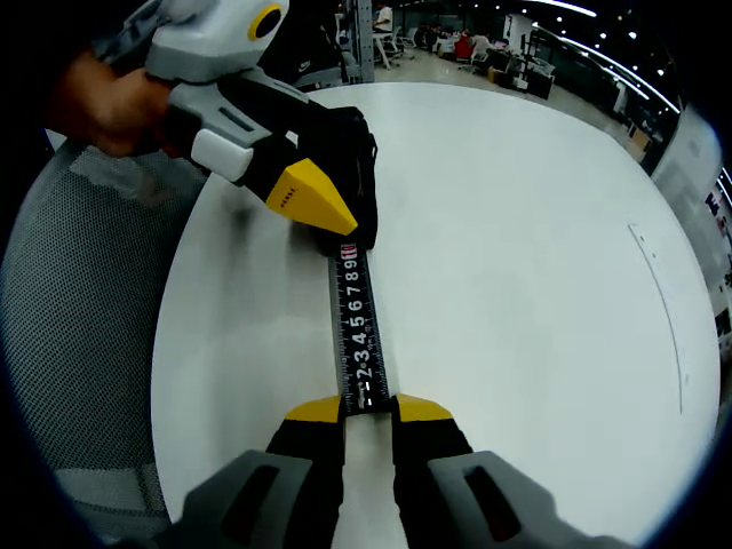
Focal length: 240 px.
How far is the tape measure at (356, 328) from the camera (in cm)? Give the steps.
Real size: about 2.3 cm
Endpoints: (334, 332), (376, 326)
Apparent size = sqrt((376 - 334)^2 + (332 - 326)^2) = 42 px
Depth = focal length * real size / apparent size = 240 * 2.3 / 42 = 13.1 cm
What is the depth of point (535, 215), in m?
0.19
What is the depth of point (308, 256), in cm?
17.5
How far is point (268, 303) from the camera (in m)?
0.16
